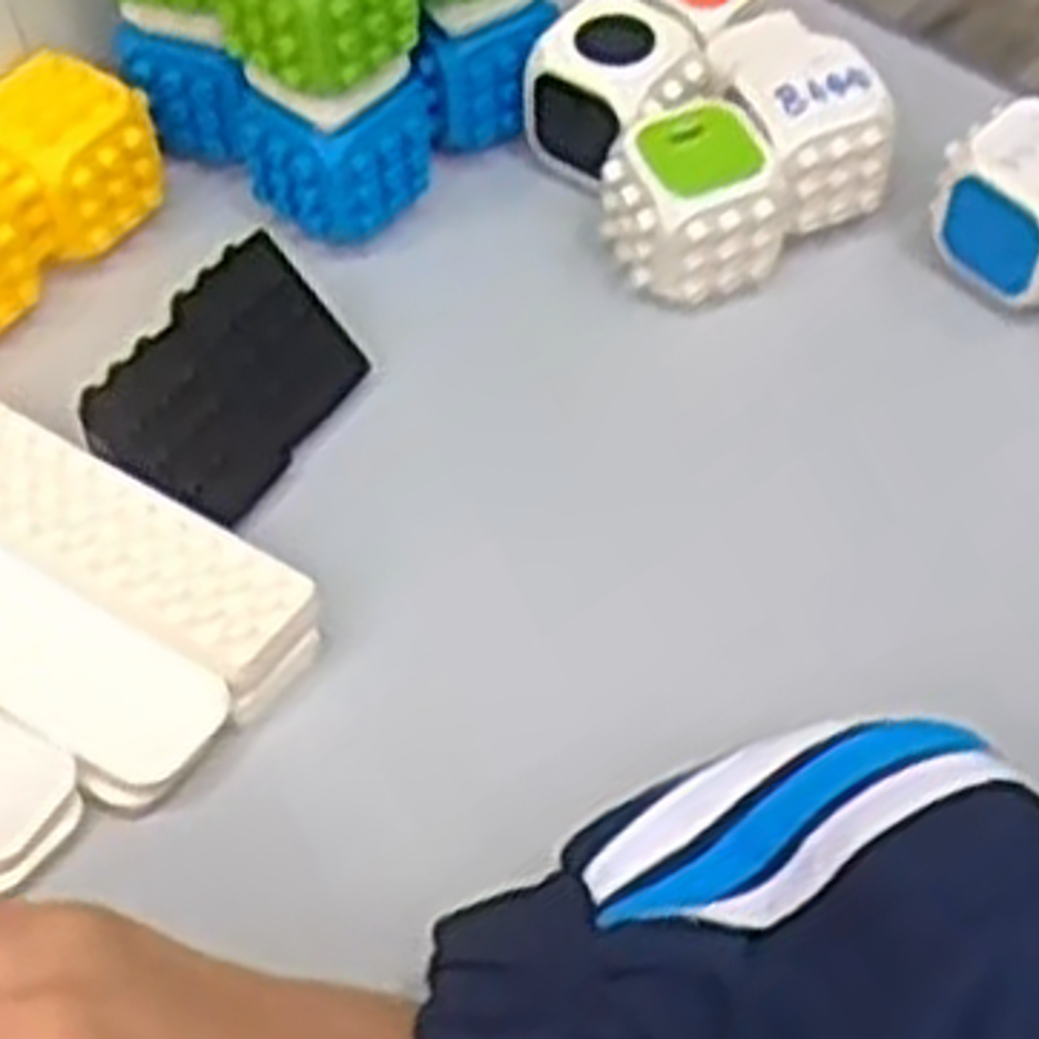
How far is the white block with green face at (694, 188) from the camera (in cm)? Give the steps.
Edge pixels: (694, 98), (694, 306)
Physical size ≈ 4.5 cm
Apparent size = 306 - 98 = 208 px
Focal length ≈ 2040 px
Distance from the camera = focal length * physical size / apparent size = 2040 * 4.5 / 208 = 44.1 cm
